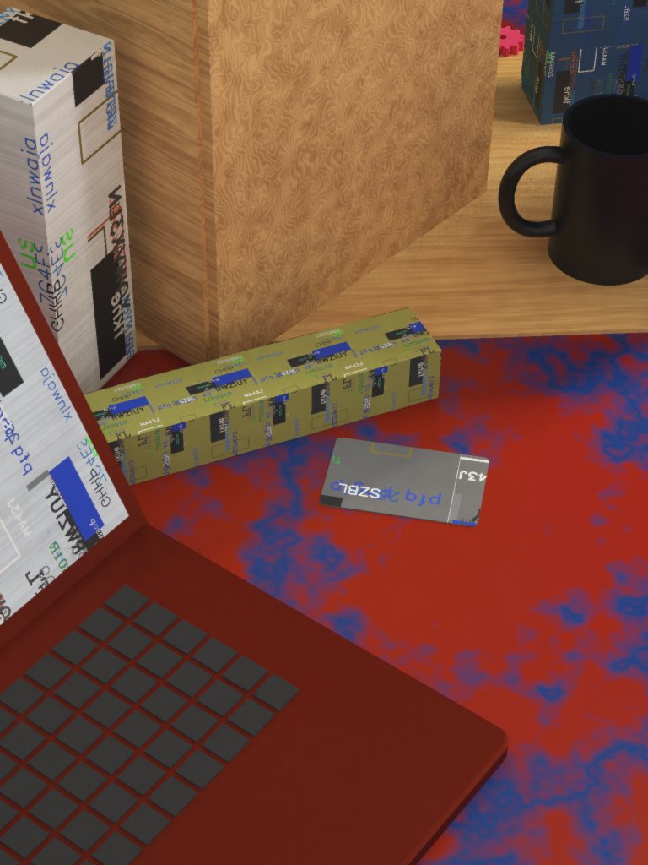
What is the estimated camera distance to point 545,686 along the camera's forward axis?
90.2 centimetres

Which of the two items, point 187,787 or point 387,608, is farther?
point 387,608

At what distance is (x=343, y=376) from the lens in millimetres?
1014

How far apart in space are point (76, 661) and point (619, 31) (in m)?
0.590

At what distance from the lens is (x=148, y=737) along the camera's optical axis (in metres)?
0.860

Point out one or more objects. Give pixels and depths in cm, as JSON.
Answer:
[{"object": "card", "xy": [405, 481], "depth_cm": 100.5}]

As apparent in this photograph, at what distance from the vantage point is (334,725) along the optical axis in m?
0.868

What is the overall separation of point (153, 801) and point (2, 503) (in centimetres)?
16.8

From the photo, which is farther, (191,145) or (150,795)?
(191,145)

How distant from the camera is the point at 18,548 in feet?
2.975

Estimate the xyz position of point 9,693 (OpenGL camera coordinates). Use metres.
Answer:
(-0.150, -0.124, -0.878)

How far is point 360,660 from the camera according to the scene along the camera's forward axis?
0.897 m

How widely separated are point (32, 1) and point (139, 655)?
0.360m

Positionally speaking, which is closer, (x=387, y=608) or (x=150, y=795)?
(x=150, y=795)

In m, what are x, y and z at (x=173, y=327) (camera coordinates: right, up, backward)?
(-0.087, 0.061, -1.063)

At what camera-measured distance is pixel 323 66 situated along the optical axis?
998 mm

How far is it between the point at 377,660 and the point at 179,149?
0.289 meters

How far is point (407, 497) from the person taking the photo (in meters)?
0.996
